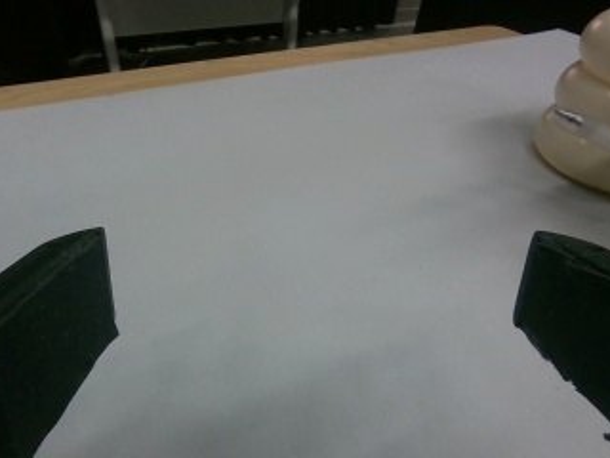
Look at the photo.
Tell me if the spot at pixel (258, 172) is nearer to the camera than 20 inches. Yes
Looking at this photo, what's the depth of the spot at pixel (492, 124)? About 14.1 inches
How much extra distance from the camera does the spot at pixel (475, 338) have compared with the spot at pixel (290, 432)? About 1.6 inches
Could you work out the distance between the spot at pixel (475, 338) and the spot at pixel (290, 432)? About 3.8 inches
